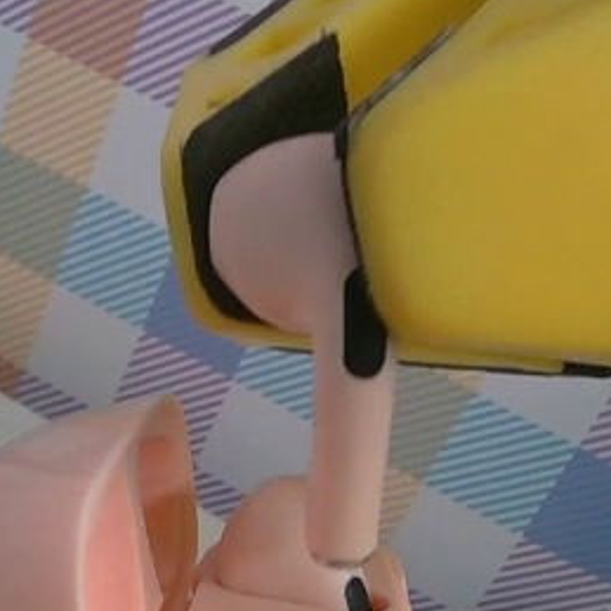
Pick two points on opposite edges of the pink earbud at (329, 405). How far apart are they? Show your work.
Physical size ≈ 3.3 cm
Opposite edges: (259, 149), (370, 552)
Apparent size = √((370 - 259)² + (552 - 149)²) = 418 px
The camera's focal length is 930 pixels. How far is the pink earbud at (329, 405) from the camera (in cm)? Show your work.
Depth = focal length × physical size / apparent size = 930 × 3.3 / 418 = 7.3 cm
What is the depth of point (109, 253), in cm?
76.4
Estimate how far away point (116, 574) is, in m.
0.07
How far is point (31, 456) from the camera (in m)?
0.07
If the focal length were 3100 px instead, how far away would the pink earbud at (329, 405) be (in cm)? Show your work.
Depth = focal length × physical size / apparent size = 3100 × 3.3 / 418 = 24.5 cm
